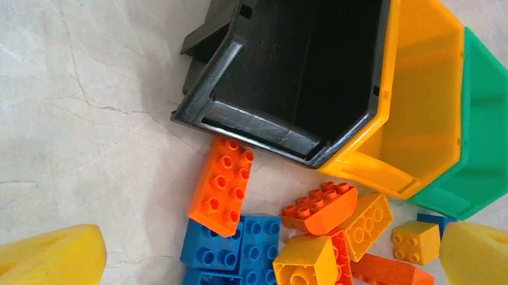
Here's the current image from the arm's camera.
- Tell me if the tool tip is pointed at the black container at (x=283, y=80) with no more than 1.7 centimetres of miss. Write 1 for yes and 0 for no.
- 0
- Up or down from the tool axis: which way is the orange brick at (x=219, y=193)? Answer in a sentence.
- In gripper coordinates, pointing straight at the orange brick at (x=219, y=193) requires the gripper to move down.
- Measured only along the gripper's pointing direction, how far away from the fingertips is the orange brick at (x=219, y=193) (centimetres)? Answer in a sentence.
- Moving straight along its axis, the tool tip reaches the level of the orange brick at (x=219, y=193) after 10.0 centimetres.
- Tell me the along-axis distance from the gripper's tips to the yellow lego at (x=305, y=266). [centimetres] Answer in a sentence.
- Looking down the gripper's axis, the fingertips are behind the yellow lego at (x=305, y=266) by 9.0 centimetres.
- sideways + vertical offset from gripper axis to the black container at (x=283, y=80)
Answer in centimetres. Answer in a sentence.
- Aligning the claw with the black container at (x=283, y=80) in the gripper's frame takes 1.2 centimetres to the right and 2.7 centimetres down.
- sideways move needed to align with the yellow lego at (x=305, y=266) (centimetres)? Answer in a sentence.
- The arm's lateral step to align the jaws with the yellow lego at (x=305, y=266) is 2.4 centimetres to the right.
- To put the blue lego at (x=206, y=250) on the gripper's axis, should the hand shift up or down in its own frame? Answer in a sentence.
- In the end effector's frame, the vertical direction toward the blue lego at (x=206, y=250) is down.
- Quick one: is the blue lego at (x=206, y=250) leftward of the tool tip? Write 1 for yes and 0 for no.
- 1
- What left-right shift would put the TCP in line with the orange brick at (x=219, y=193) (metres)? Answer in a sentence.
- The left/right gap between the gripper fingers and the orange brick at (x=219, y=193) measures 0.032 metres to the left.
